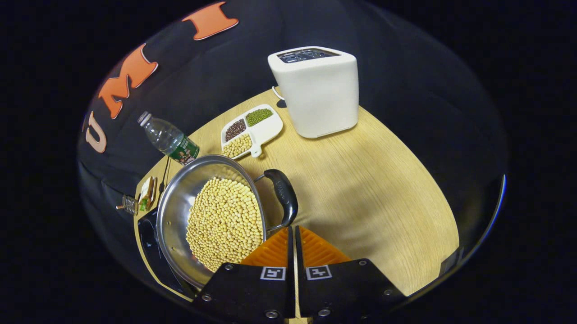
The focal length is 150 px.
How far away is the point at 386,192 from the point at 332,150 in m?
0.115

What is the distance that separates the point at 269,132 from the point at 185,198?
239mm

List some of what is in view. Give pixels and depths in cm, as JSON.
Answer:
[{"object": "pot", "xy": [212, 216], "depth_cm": 21.0}]

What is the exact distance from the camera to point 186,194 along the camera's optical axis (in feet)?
0.778

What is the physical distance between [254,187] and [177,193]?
0.676ft

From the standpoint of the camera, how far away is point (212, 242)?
0.183 meters

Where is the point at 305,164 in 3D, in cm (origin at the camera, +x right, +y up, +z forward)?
(2.6, 0.1, 22.6)

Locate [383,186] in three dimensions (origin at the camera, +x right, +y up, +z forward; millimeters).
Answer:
(132, -34, 168)

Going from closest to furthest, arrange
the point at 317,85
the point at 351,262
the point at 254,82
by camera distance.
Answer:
the point at 351,262
the point at 317,85
the point at 254,82

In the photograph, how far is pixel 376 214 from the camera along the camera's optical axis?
152 mm

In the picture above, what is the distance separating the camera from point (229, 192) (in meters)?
0.224

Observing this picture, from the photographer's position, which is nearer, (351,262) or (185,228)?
(351,262)

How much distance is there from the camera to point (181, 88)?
310 millimetres

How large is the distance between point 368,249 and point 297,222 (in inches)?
4.20

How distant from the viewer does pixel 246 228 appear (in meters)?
0.181

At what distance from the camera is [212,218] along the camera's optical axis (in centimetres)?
20.8

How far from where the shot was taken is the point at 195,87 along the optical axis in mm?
337
